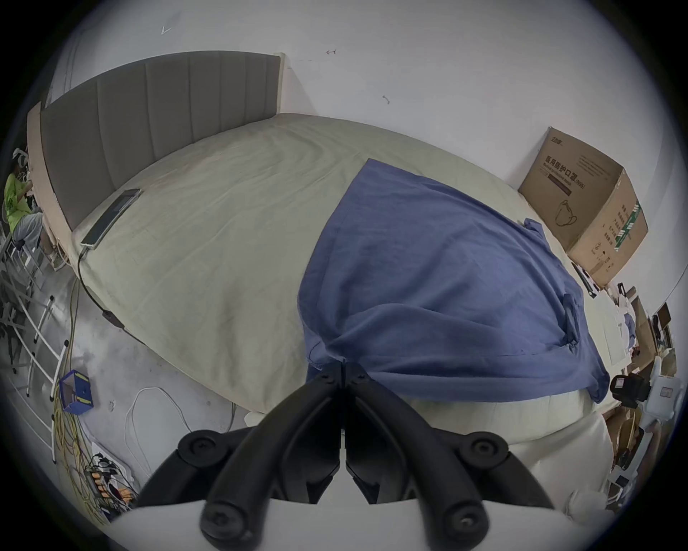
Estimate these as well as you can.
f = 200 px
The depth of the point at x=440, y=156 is 70 centimetres.
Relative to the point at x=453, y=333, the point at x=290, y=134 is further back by 36 centimetres.
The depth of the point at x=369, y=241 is 25 centimetres.
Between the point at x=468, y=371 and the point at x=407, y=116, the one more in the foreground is the point at x=468, y=371.
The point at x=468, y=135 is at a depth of 78 centimetres.
